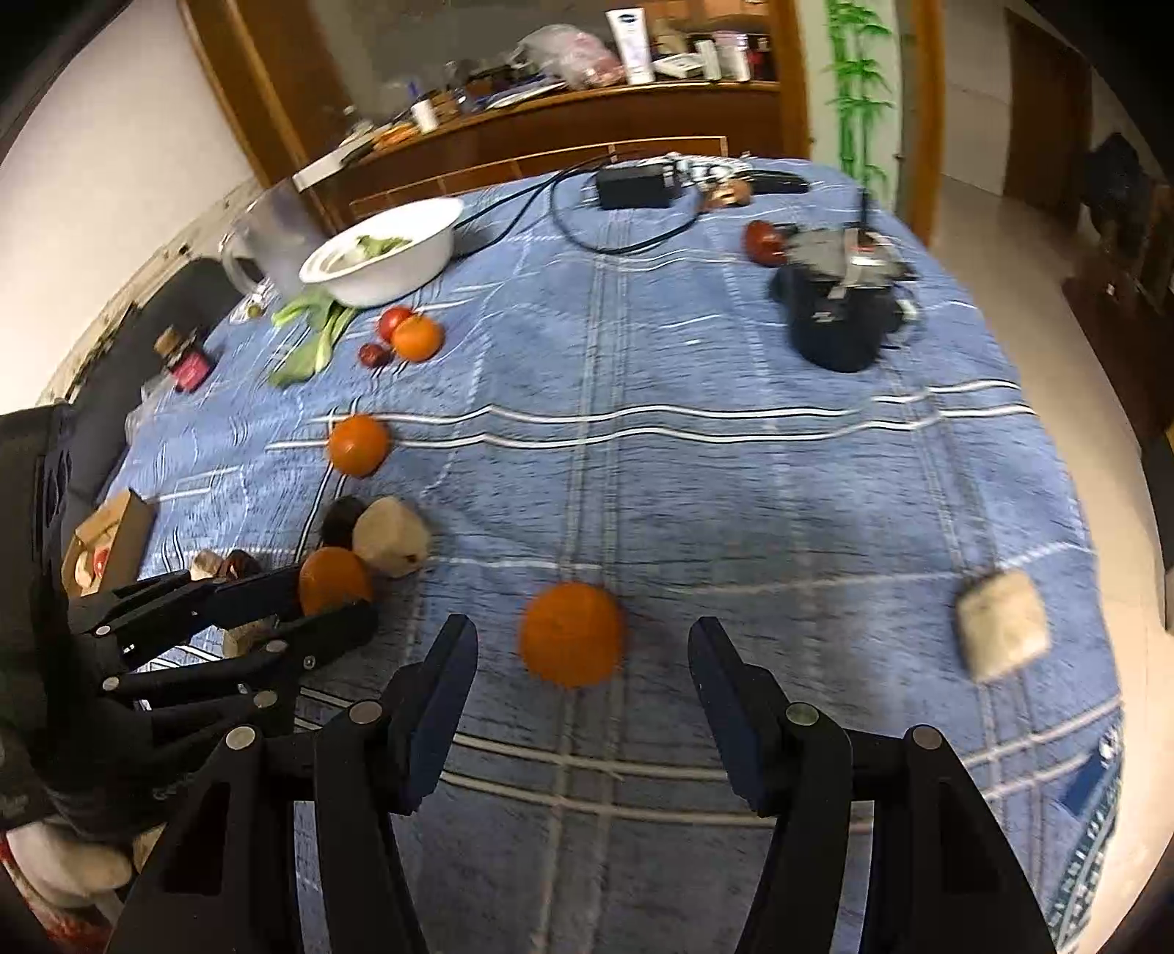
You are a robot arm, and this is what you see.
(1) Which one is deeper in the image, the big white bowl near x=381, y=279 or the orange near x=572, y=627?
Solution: big white bowl
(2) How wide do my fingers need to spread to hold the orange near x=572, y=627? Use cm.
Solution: 3.2
